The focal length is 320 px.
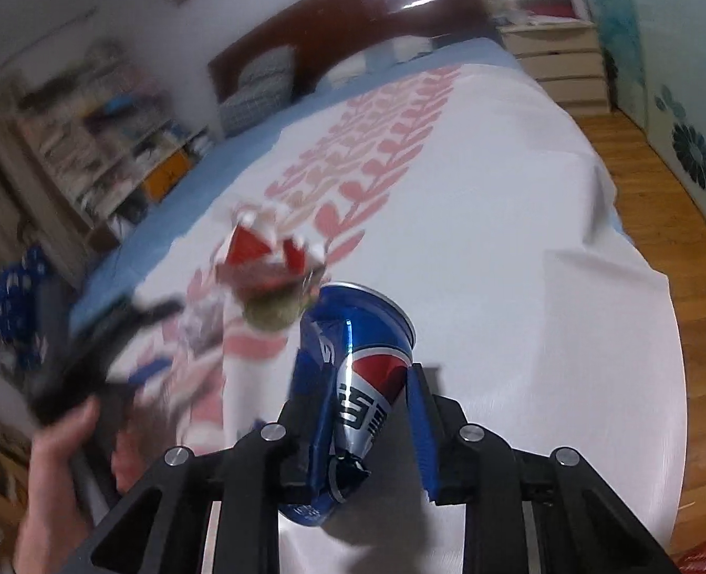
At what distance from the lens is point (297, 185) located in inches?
21.35

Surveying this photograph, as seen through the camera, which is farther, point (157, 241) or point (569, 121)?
point (157, 241)

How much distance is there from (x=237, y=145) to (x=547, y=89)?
5.120ft

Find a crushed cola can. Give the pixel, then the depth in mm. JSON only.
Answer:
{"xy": [357, 380], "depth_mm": 113}

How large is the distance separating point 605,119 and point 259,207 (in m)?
1.727

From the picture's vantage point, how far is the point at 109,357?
0.593ft

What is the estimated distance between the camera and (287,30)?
1540mm

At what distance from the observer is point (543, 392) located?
0.118 meters

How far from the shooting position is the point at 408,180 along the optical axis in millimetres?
351

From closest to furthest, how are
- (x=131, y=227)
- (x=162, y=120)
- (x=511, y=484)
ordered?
1. (x=511, y=484)
2. (x=131, y=227)
3. (x=162, y=120)

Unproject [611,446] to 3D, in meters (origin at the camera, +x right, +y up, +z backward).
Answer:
(0.103, -0.064, -0.086)

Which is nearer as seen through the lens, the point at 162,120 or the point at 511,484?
the point at 511,484

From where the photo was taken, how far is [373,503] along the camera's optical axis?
4.62 inches

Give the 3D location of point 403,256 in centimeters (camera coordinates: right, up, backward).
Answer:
(3.9, 2.3, -24.6)

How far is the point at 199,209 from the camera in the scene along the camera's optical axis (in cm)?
81.9

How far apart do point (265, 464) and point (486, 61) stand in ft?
3.611

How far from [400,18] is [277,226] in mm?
1685

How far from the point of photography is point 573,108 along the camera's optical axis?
46.60 inches
